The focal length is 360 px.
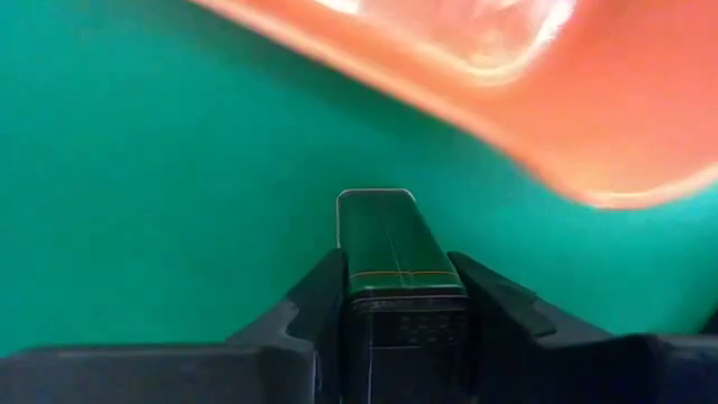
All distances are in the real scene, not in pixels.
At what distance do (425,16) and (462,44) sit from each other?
0.055 ft

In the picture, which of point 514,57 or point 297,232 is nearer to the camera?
point 514,57

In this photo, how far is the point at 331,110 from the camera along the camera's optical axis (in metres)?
0.137

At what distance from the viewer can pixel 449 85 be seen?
137mm

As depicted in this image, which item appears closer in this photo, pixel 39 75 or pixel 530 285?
pixel 39 75

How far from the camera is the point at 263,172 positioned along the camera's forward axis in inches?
5.70

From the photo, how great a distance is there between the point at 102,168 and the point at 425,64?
132mm

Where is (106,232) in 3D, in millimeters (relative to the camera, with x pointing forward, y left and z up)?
(154, 110, -12)

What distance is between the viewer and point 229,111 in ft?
0.445

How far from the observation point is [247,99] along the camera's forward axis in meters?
0.134

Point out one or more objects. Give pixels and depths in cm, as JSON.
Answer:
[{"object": "dark grey rectangular box", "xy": [383, 244], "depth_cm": 9.7}]

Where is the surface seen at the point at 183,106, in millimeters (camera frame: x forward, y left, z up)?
(135, 67, 36)

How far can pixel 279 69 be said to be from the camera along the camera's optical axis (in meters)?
0.131

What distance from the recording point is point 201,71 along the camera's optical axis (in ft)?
0.427

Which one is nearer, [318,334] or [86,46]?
[318,334]

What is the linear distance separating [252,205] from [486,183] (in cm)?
9.6

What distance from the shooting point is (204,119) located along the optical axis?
0.448 ft

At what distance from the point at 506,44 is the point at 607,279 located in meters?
0.118
